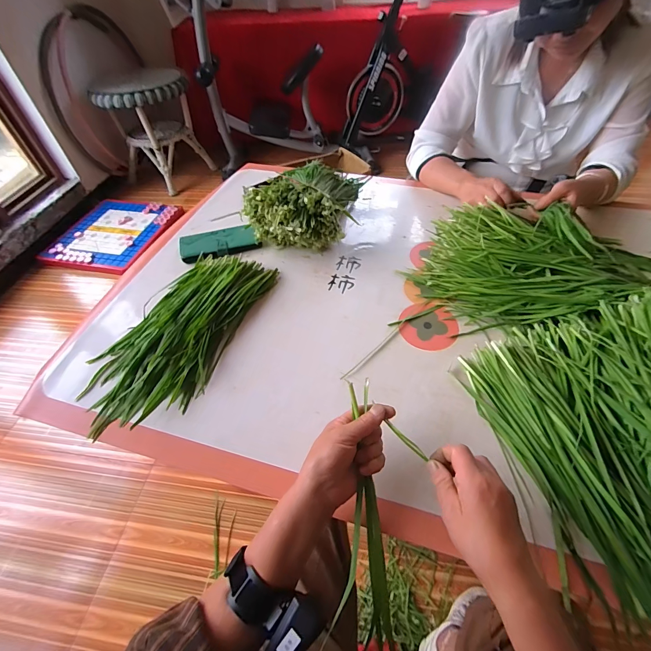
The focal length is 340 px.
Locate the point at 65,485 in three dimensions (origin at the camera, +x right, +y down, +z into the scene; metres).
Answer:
(-0.825, 0.508, 1.075)

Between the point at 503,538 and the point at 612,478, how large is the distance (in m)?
0.188

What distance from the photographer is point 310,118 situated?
225.7 centimetres

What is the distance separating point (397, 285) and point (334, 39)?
207.2 centimetres

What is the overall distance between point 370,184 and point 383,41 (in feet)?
5.781

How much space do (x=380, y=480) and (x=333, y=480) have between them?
0.079 metres

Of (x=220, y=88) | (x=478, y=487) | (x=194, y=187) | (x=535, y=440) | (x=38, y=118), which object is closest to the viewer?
(x=478, y=487)

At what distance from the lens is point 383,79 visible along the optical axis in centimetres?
214.0

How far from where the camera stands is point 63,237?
1.792 m

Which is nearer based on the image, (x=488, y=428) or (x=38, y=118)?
(x=488, y=428)

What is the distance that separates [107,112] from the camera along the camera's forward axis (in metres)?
2.012

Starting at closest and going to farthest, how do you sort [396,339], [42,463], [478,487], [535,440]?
1. [478,487]
2. [535,440]
3. [396,339]
4. [42,463]

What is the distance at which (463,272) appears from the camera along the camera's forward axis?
57.9 cm

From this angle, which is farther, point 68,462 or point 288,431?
point 68,462

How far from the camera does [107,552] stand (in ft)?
3.210

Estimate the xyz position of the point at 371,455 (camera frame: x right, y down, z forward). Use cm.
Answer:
(4.9, 14.0, 36.3)

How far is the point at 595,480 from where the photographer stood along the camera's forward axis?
14.62 inches

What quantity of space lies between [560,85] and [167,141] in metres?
2.120

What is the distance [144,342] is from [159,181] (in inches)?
83.82

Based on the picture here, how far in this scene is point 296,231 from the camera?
2.023ft

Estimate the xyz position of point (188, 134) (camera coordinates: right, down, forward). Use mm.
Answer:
(-890, -1245, 2204)

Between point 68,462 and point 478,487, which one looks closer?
point 478,487

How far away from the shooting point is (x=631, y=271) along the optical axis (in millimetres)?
602
